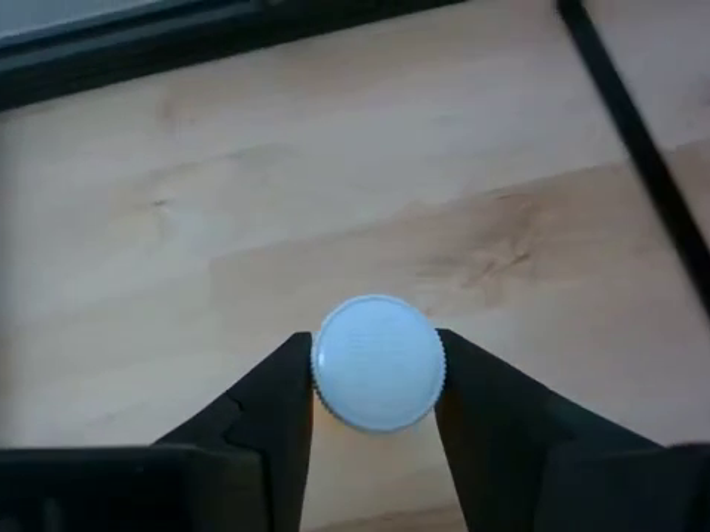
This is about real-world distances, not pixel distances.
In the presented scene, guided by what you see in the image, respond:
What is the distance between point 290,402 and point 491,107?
0.168 meters

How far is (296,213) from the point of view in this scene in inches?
7.32

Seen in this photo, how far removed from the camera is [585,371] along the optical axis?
0.163 meters

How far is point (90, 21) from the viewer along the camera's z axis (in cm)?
20.6

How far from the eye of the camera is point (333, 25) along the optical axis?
0.218 meters

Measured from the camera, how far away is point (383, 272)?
0.579 ft

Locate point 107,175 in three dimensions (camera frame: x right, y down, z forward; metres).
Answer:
(-0.104, -0.038, 0.194)

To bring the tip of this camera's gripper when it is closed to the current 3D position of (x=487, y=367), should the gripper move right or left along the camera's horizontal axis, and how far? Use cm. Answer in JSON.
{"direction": "right", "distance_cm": 2.0}

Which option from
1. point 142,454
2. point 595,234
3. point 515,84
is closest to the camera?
point 142,454

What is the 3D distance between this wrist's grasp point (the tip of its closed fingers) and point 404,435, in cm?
6.0

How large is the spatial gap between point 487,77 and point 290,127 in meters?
0.086

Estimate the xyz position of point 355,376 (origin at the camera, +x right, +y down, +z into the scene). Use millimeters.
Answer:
(0, 20, 86)

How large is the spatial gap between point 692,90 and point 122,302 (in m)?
0.242

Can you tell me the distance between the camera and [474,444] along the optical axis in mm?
81

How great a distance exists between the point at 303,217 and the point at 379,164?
3.8 cm

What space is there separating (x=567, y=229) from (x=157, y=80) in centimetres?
18.5

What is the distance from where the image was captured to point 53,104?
20.8cm

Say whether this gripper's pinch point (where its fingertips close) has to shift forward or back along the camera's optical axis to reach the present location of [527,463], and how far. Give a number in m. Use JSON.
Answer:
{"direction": "back", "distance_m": 0.045}

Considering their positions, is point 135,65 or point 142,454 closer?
point 142,454

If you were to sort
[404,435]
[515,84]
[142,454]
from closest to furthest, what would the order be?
[142,454] → [404,435] → [515,84]

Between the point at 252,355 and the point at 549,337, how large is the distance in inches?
4.04

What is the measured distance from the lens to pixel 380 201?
187 millimetres

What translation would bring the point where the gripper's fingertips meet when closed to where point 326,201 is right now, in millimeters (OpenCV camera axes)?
(-15, -45, 78)

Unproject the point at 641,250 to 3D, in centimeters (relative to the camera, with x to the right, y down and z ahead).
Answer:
(10.3, -0.6, 17.8)

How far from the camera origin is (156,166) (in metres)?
0.195

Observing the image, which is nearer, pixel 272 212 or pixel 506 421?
pixel 506 421

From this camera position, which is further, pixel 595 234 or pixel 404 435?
pixel 595 234
